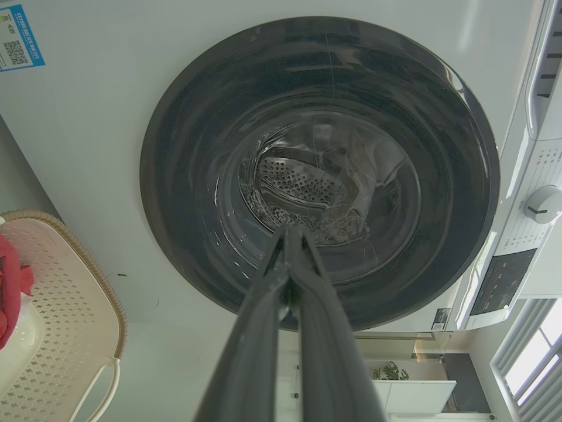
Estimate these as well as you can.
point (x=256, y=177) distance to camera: 43.2 centimeters
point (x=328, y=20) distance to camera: 29.9 centimeters
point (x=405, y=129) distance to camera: 32.9 centimeters
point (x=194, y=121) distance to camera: 34.9 centimeters
